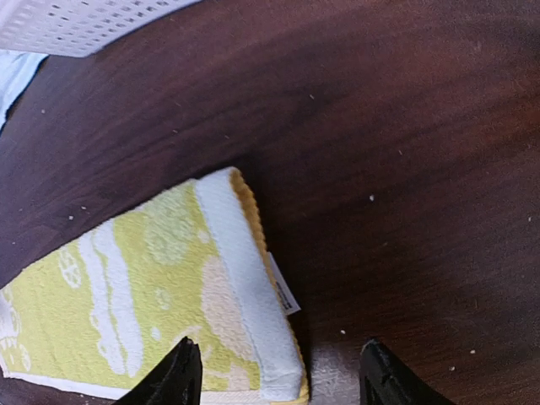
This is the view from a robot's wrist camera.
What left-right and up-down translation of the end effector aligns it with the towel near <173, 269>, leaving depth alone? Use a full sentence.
In the wrist camera view, aligning the jaws with the towel near <173, 269> takes a move of 5.2cm left and 0.2cm up.

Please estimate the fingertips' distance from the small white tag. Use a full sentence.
The distance from the fingertips to the small white tag is 3.3cm.

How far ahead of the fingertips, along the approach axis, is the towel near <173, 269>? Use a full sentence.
Along the gripper's pointing direction, the towel near <173, 269> lies ahead of the fingertips by 4.7cm.

